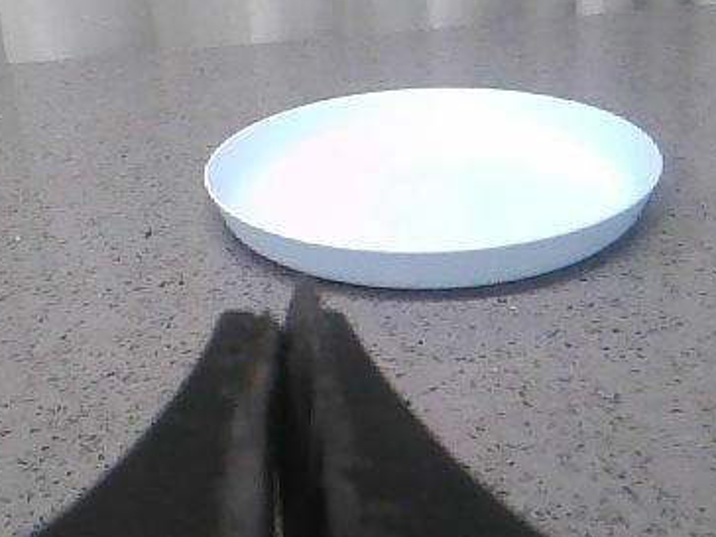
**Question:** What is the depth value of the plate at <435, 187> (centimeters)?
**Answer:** approx. 42.3 cm

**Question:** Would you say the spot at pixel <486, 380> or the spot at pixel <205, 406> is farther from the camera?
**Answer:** the spot at pixel <486, 380>

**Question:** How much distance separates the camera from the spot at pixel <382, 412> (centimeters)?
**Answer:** approx. 9.6 cm

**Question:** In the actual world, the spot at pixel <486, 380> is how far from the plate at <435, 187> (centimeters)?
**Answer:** approx. 14.9 cm

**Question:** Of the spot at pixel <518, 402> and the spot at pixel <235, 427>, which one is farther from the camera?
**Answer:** the spot at pixel <518, 402>

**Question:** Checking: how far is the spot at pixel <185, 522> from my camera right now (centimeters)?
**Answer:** approx. 7.4 cm

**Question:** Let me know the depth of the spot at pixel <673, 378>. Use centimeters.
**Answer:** approx. 28.8 cm

